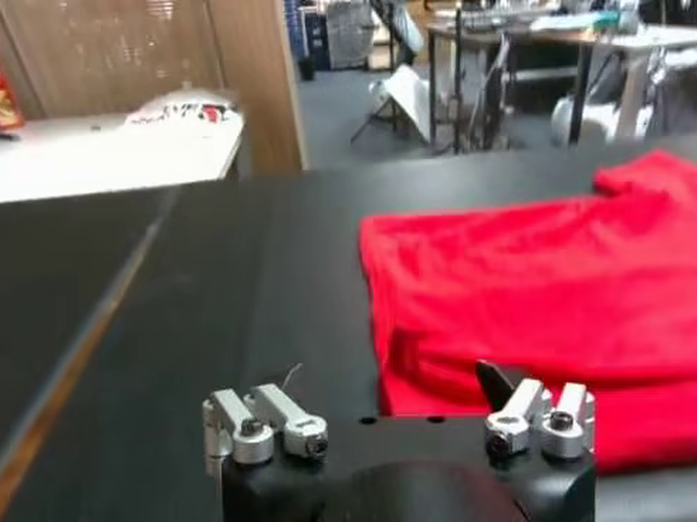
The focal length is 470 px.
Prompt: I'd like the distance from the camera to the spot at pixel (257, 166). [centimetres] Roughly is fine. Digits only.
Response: 132

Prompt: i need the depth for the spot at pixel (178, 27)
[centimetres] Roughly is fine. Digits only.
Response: 127

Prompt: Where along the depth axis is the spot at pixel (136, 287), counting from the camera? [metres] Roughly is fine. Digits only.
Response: 0.48

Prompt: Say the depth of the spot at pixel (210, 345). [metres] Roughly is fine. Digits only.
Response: 0.39

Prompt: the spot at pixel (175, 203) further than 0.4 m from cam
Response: yes

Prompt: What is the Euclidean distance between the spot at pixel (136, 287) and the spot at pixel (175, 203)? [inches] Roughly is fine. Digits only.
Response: 8

